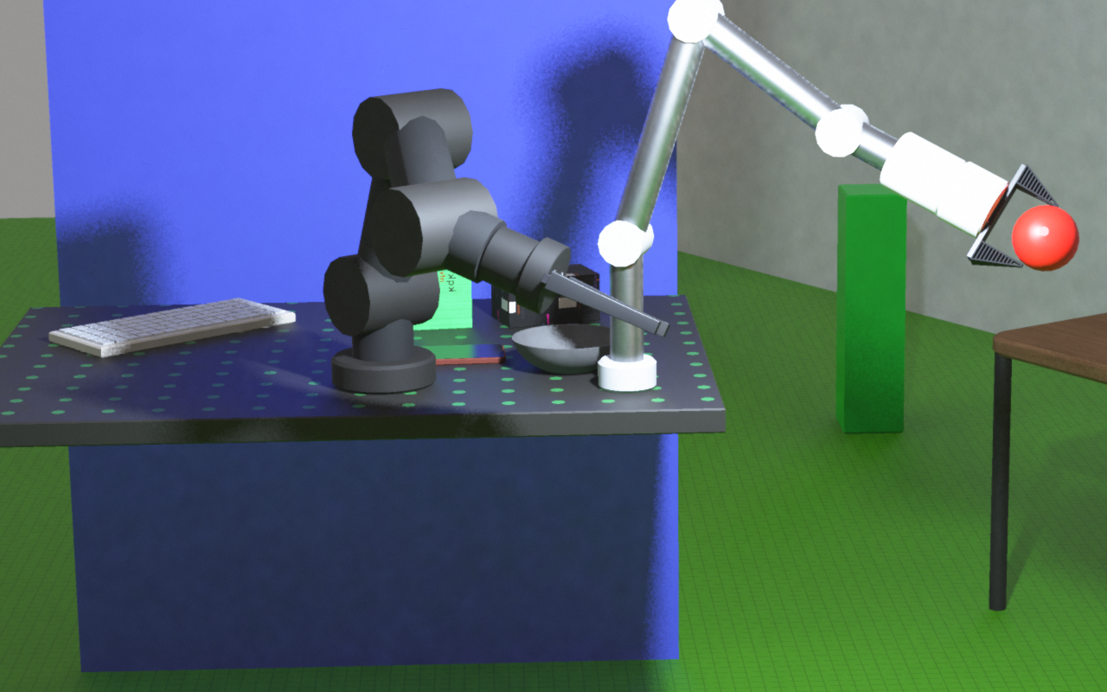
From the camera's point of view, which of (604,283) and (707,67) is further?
(707,67)

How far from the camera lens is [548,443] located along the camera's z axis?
4.180 metres

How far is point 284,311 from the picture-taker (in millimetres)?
3658

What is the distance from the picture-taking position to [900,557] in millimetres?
4757

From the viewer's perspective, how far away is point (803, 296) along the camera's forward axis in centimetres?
687.7

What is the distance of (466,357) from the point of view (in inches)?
134.32

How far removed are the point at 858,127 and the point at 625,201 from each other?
11.31 inches

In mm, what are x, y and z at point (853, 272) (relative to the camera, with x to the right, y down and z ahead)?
(603, -149, 5489)

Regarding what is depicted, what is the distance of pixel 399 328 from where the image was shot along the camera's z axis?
3.278 metres

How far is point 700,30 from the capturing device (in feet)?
10.280

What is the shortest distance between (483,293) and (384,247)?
45.80 inches

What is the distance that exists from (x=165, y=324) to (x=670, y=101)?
0.807 m

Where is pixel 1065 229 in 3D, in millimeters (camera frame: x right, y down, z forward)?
(575, -131, 3067)

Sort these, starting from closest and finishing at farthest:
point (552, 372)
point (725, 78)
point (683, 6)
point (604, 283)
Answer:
point (683, 6), point (552, 372), point (604, 283), point (725, 78)

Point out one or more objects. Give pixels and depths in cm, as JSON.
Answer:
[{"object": "keyboard", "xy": [170, 327], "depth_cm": 356.6}]

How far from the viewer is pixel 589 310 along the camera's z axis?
363.9cm

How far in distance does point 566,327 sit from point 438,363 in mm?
170

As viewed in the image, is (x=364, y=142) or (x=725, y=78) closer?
(x=364, y=142)
